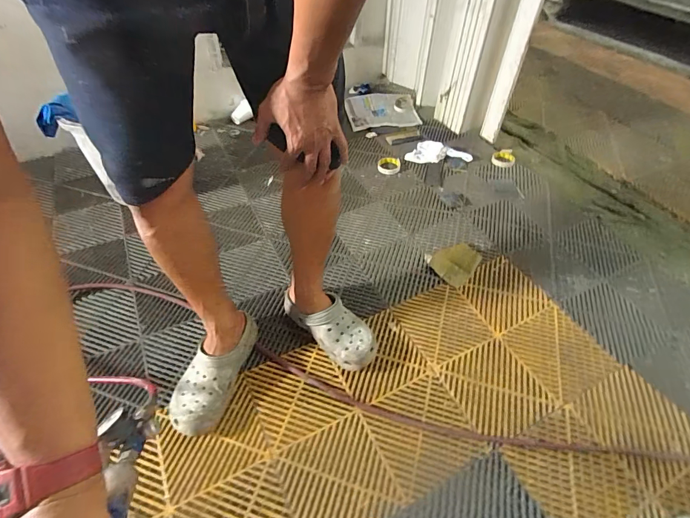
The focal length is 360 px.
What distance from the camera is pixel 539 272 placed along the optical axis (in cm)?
105.1

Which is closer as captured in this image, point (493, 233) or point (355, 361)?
point (355, 361)

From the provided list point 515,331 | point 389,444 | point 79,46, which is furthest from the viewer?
point 515,331

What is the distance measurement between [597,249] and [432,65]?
36.32 inches

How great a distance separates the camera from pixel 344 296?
1008 mm

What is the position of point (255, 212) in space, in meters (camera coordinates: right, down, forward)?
(-0.304, -0.159, 1.224)

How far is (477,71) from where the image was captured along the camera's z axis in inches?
49.32

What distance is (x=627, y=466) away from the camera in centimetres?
72.6

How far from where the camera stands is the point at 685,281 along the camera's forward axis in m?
1.070

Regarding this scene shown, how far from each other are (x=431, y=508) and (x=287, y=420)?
33.0cm

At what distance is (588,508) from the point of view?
2.229 ft

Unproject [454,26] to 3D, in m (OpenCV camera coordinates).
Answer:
(0.379, -0.802, 1.250)

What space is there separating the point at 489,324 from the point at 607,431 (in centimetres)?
31.9

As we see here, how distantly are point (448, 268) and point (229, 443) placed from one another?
2.337ft

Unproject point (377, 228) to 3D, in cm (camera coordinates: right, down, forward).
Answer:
(10.5, -9.9, 117.8)

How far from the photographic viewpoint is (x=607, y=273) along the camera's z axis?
3.513ft

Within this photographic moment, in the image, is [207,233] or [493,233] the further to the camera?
[493,233]

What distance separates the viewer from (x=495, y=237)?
1.140 m

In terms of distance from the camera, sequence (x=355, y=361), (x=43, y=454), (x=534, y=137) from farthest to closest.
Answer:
(x=534, y=137), (x=355, y=361), (x=43, y=454)

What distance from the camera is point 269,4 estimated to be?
1.583 ft

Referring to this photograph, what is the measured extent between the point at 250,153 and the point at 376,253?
2.154 feet

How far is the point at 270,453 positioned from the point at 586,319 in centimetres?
84.9
